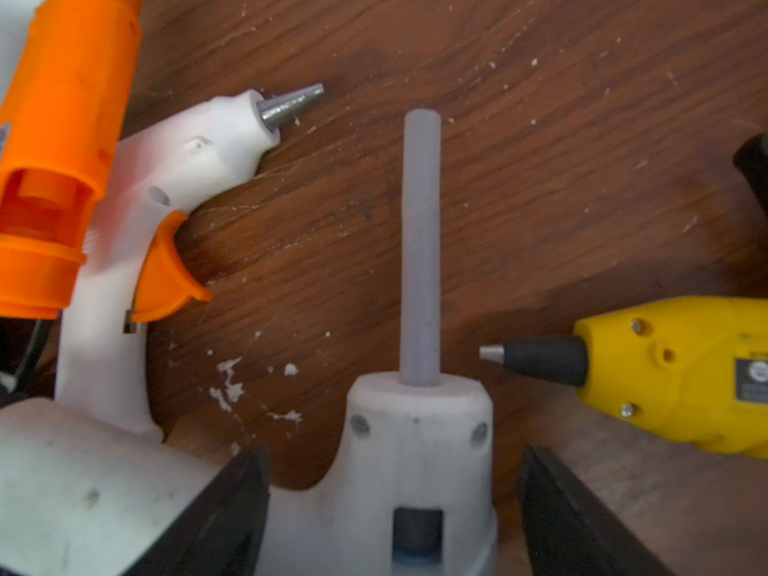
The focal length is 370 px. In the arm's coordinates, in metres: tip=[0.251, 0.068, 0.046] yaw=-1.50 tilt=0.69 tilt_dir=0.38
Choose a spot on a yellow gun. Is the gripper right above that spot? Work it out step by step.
Yellow gun: at (752, 381)
Where the gripper would land: (399, 475)
Error right in the image ≈ 0.083 m
Error up in the image ≈ 0.023 m
Image right, in the arm's axes = (cos(yaw), sin(yaw)) = (cos(-1.50), sin(-1.50)) = (0.071, -0.997)
Image up, in the arm's axes = (-sin(yaw), cos(yaw)) = (0.997, 0.071)
Move = error right · image right + error up · image up = 0.083 · (0.071, -0.997) + 0.023 · (0.997, 0.071) = (0.029, -0.081) m
Goal = tip + move = (0.251, 0.068) + (0.029, -0.081) = (0.280, -0.013) m
Length of the move = √(0.029² + (-0.081)²) = 0.086 m
Lined up (within 0.02 m)? 0.086 ≥ 0.02, so no
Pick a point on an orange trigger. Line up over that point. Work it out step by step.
Orange trigger: at (165, 282)
Where the gripper would land: (399, 475)
Error right in the image ≈ -0.095 m
Error up in the image ≈ 0.050 m
Image right, in the arm's axes = (cos(yaw), sin(yaw)) = (cos(-1.50), sin(-1.50)) = (0.071, -0.997)
Image up, in the arm's axes = (-sin(yaw), cos(yaw)) = (0.997, 0.071)
Move = error right · image right + error up · image up = -0.095 · (0.071, -0.997) + 0.050 · (0.997, 0.071) = (0.043, 0.098) m
Goal = tip + move = (0.251, 0.068) + (0.043, 0.098) = (0.294, 0.166) m
Length of the move = √(0.043² + 0.098²) = 0.107 m
Lined up to begin with (within 0.02 m)? 0.107 ≥ 0.02, so no
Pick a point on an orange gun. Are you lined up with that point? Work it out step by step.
Orange gun: at (41, 154)
Where the gripper would land: (399, 475)
Error right in the image ≈ -0.098 m
Error up in the image ≈ 0.078 m
Image right, in the arm's axes = (cos(yaw), sin(yaw)) = (cos(-1.50), sin(-1.50)) = (0.071, -0.997)
Image up, in the arm's axes = (-sin(yaw), cos(yaw)) = (0.997, 0.071)
Move = error right · image right + error up · image up = -0.098 · (0.071, -0.997) + 0.078 · (0.997, 0.071) = (0.071, 0.103) m
Goal = tip + move = (0.251, 0.068) + (0.071, 0.103) = (0.322, 0.171) m
Length of the move = √(0.071² + 0.103²) = 0.125 m
Lined up (within 0.02 m)? 0.125 ≥ 0.02, so no
